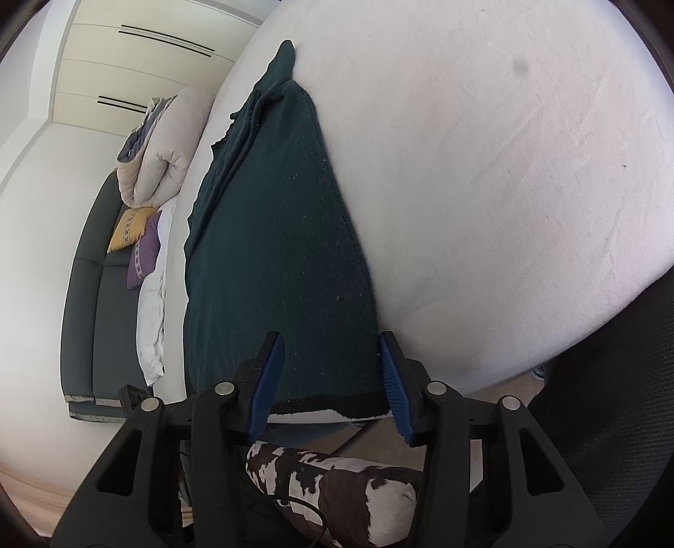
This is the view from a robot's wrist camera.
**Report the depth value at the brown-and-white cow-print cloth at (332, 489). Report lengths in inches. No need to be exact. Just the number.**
8

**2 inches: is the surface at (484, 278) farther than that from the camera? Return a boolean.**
true

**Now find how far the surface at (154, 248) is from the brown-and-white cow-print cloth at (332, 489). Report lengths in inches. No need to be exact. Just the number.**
66

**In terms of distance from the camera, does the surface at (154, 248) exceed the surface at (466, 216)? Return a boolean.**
true

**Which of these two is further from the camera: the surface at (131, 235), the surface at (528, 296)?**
surface at (131, 235)

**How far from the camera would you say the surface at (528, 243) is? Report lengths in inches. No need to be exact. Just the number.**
3

